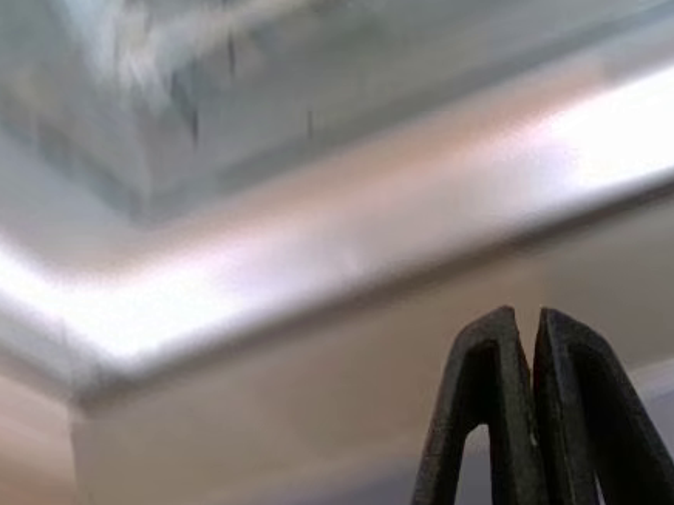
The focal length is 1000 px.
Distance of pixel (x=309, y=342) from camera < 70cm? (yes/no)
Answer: Yes.
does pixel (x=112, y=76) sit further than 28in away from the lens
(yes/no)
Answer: No.
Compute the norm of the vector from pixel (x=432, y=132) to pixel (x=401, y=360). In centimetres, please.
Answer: 7.7
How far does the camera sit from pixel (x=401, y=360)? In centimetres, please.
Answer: 33.9
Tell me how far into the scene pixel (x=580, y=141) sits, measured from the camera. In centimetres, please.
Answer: 32.1
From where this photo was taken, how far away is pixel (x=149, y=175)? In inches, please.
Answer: 13.1
